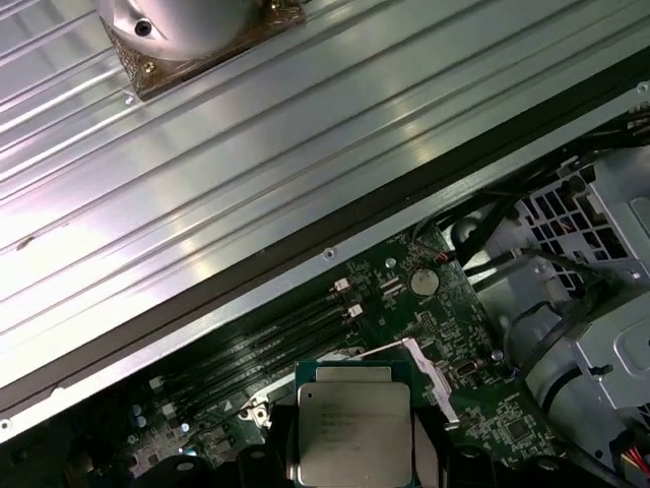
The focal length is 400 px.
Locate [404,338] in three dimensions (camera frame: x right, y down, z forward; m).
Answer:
(0.058, 0.064, 0.292)

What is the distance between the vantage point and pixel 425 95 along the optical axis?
34.2 cm

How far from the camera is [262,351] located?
29.3 centimetres

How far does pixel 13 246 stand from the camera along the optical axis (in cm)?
34.2

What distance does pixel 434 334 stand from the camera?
0.958 feet

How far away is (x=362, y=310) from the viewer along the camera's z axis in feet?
0.964

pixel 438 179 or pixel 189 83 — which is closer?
pixel 438 179

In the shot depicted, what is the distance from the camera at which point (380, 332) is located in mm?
294

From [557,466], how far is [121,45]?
41.2cm

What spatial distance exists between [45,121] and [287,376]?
309mm

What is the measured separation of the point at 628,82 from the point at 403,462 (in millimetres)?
166

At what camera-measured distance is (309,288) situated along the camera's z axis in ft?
0.974

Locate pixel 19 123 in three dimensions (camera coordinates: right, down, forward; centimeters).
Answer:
(-27.2, -11.2, 35.3)

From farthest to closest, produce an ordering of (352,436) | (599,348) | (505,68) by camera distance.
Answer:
1. (505,68)
2. (599,348)
3. (352,436)

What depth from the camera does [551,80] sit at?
34.1 cm

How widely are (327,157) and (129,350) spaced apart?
0.234 metres

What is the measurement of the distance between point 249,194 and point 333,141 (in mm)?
84

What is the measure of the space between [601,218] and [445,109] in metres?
0.164

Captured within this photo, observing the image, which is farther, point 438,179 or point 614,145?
point 614,145

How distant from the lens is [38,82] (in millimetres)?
357

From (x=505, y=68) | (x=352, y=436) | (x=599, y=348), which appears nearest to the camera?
(x=352, y=436)

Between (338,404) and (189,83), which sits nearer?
(338,404)

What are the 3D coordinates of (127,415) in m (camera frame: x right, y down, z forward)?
(-0.145, 0.122, 0.292)
